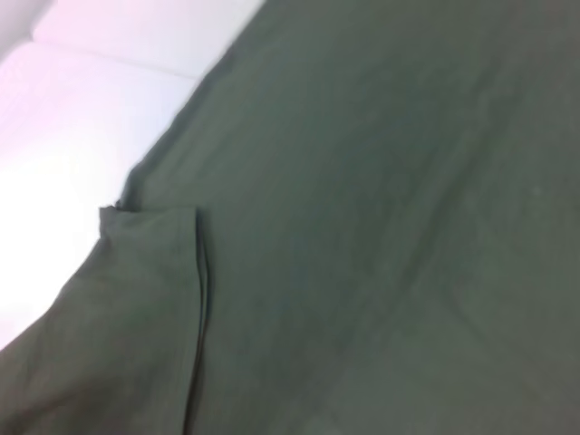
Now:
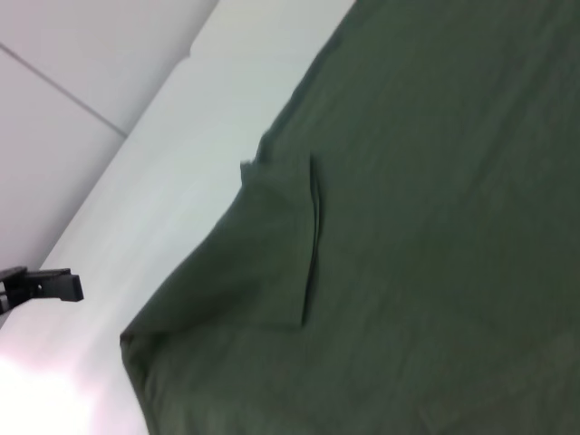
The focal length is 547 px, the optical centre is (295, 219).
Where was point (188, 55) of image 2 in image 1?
[30, 39]
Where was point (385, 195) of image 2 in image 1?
[296, 281]
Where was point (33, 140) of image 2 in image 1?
out of view
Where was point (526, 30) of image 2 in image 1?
[464, 99]
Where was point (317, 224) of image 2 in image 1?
[204, 308]
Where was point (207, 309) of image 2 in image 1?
[41, 413]
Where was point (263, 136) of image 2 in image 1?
[131, 170]
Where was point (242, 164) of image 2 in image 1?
[101, 208]
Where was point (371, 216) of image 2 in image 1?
[277, 307]
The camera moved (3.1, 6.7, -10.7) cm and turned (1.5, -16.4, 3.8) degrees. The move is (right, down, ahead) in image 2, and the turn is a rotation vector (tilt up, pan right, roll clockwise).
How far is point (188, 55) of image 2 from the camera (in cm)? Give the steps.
In image 1: (30, 39)
Lens distortion: small
Without the rotation = (30, 39) rotated by (-1.5, 16.4, -3.8) degrees = (196, 81)
Disparity in y = 81 − 55 = 26 px
Pixels from centre = 81 − 219 = -138 px
Depth = (focal length × move down − pixels from centre × move ahead) ÷ disparity = (547 × 6.7 − (-138) × (-10.7)) ÷ 26 = (3664.9 − 1476.6) ÷ 26 = 2188.3 ÷ 26 = 84.2 cm
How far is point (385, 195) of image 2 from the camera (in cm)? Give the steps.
In image 1: (296, 281)
Lens distortion: small
Without the rotation = (296, 281) rotated by (-1.5, 16.4, -3.8) degrees = (462, 293)
Disparity in y = 293 − 195 = 98 px
Pixels from centre = 293 − 219 = 74 px
Depth = (focal length × move down − pixels from centre × move ahead) ÷ disparity = (547 × 6.7 − 74 × (-10.7)) ÷ 98 = (3664.9 − (-791.8)) ÷ 98 = 4456.7 ÷ 98 = 45.5 cm
